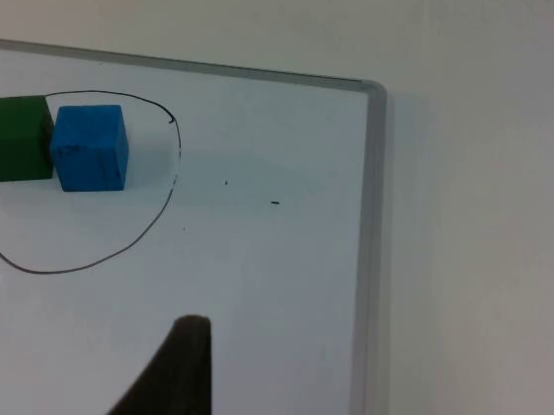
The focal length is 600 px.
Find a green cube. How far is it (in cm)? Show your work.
Location: (13, 130)
Endpoints: (10, 98), (14, 180)
Span in the image = √((14 − 10)² + (180 − 98)²) = 82 px
Actual span ≈ 6.5 cm
Distance from the camera = focal length × actual span ÷ span in the image = 600 × 6.5 ÷ 82 = 47.6 cm
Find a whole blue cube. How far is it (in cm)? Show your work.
Location: (90, 142)
Endpoints: (88, 106), (90, 190)
Span in the image = √((90 − 88)² + (190 − 106)²) = 84 px
Actual span ≈ 6.7 cm
Distance from the camera = focal length × actual span ÷ span in the image = 600 × 6.7 ÷ 84 = 47.9 cm
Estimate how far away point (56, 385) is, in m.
0.381
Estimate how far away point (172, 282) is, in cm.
43.1
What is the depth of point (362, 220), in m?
0.470
